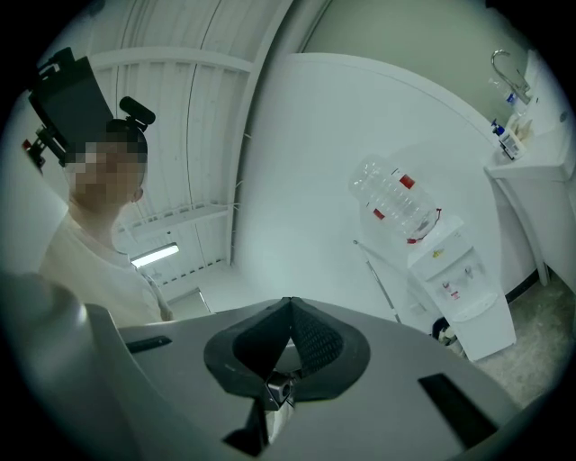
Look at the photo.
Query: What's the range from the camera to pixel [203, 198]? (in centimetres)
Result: 181.8 cm
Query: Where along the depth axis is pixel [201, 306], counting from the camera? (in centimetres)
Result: 255.7 cm
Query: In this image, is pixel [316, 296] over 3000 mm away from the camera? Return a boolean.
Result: false
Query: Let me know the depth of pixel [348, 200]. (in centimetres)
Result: 88.0 cm
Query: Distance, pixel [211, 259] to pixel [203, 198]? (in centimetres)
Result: 177.7 cm
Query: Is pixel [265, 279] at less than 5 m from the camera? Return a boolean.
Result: true
